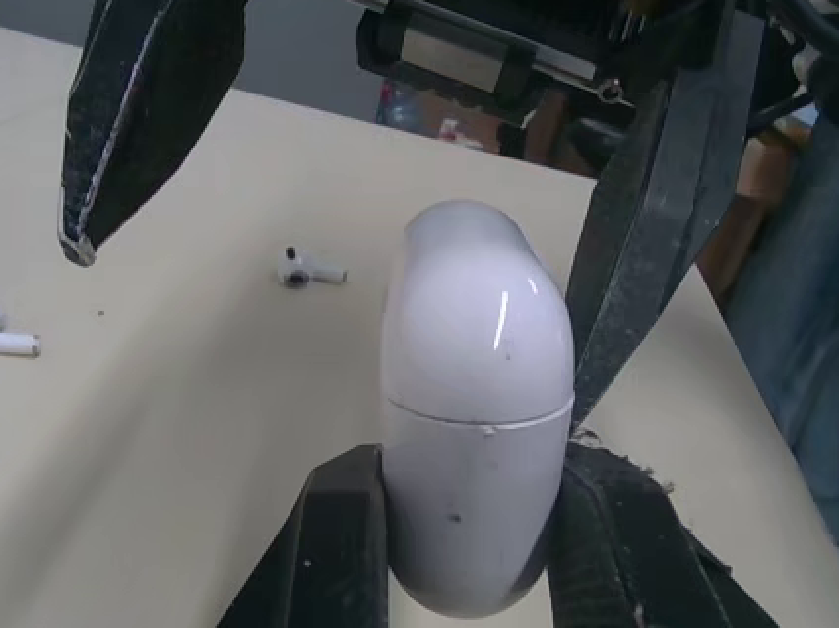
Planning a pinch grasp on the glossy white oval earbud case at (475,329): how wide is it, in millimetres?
19 mm
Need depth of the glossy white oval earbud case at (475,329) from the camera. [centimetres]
7.4 cm
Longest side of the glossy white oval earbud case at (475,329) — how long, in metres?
0.046 m
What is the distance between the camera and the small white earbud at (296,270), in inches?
12.2 in
